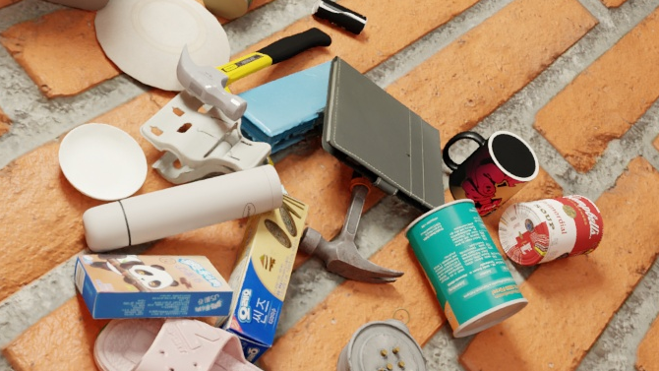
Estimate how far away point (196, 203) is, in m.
0.99
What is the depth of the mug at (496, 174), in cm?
126.4
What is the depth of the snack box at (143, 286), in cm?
96.1
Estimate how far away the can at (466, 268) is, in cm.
114.1
